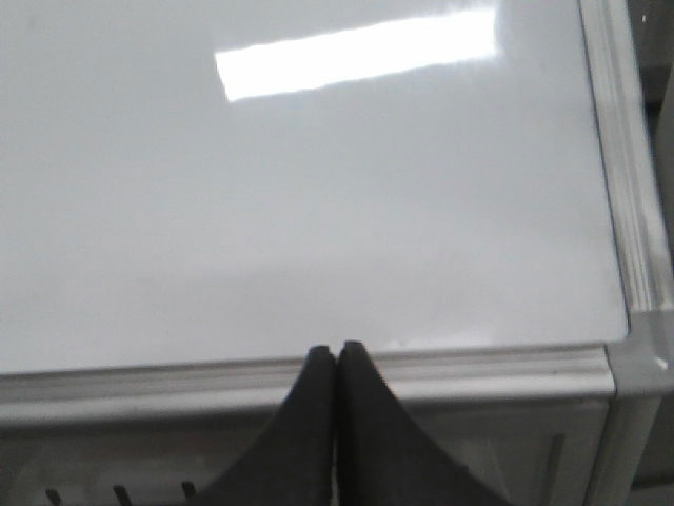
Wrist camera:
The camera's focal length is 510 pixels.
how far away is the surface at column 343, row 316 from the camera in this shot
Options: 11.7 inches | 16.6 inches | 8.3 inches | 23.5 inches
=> 8.3 inches
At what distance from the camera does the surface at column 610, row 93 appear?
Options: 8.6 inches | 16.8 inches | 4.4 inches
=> 8.6 inches
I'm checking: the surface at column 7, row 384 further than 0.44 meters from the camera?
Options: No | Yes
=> No
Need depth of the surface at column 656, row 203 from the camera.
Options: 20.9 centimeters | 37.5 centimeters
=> 20.9 centimeters
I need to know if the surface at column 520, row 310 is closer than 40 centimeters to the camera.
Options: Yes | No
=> Yes
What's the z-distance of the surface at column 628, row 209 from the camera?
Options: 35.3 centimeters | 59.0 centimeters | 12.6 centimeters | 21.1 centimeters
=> 21.1 centimeters
